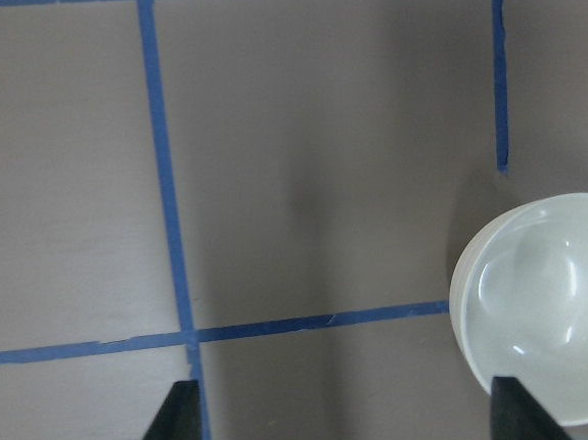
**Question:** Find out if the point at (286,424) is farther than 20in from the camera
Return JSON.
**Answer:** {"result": false}

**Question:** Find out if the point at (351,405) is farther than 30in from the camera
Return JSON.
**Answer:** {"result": false}

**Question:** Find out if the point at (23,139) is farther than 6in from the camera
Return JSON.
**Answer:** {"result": true}

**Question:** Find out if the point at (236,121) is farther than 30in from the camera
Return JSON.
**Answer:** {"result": false}

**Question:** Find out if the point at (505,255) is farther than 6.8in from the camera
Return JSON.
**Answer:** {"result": true}

